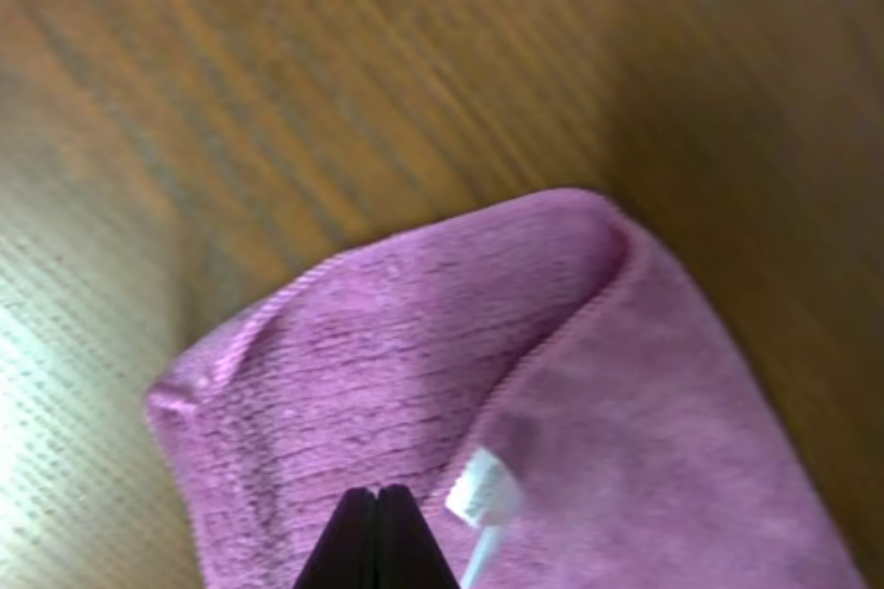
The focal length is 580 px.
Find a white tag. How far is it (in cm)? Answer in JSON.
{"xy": [485, 495], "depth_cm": 17.0}
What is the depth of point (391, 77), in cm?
16.0
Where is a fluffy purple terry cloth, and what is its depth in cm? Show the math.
Location: (509, 332)
Opposite edges: (149, 417), (773, 417)
Apparent size = 773 − 149 = 624 px
True size ≈ 19.6 cm
Depth = focal length × true size / apparent size = 580 × 19.6 / 624 = 18.2 cm
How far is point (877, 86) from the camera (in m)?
0.183
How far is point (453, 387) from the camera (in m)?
0.170
